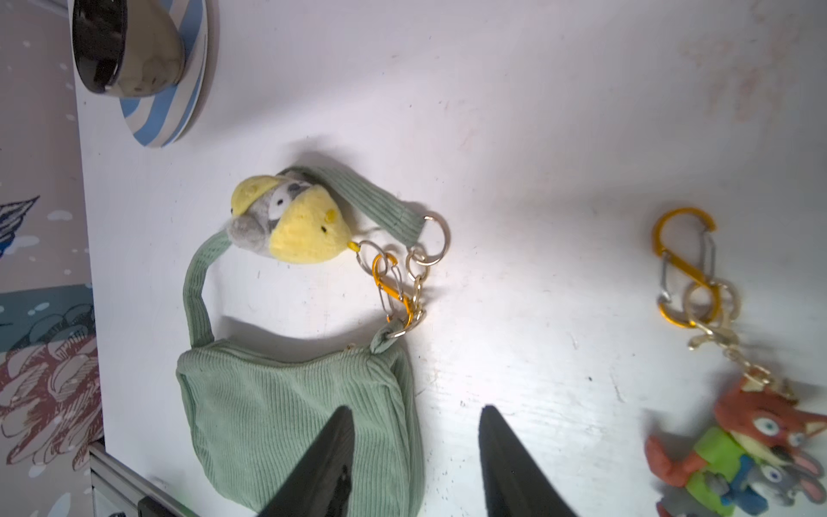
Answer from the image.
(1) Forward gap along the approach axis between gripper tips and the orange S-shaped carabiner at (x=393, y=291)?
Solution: Roughly 11.2 cm ahead of the tips.
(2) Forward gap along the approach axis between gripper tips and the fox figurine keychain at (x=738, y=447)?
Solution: Roughly 1.5 cm ahead of the tips.
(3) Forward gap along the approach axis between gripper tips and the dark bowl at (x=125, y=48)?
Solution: Roughly 23.4 cm ahead of the tips.
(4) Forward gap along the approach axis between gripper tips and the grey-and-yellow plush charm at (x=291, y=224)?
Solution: Roughly 10.9 cm ahead of the tips.
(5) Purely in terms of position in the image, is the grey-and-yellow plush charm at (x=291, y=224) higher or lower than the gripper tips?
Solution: The grey-and-yellow plush charm at (x=291, y=224) is higher in the image.
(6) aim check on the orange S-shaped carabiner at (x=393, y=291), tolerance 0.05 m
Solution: yes
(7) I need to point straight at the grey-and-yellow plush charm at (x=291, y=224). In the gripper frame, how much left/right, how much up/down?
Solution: Shift 7.9 cm to the left and 2.3 cm up.
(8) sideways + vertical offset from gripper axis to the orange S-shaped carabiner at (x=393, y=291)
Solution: To center the orange S-shaped carabiner at (x=393, y=291) on the tool axis, the gripper moves 1.6 cm to the left and 2.5 cm down.
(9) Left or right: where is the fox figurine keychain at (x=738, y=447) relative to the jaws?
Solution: Easy: right.
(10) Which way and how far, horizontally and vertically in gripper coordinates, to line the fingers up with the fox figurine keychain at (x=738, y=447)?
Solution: The sideways and vertical offset from the gripper's axis to the fox figurine keychain at (x=738, y=447) is 13.8 cm to the right and 3.6 cm down.
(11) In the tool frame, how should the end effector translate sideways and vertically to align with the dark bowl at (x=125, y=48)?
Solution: In the tool frame, pointing the fingers straight at the dark bowl at (x=125, y=48) calls for a shift of 25.4 cm to the left and 12.6 cm up.
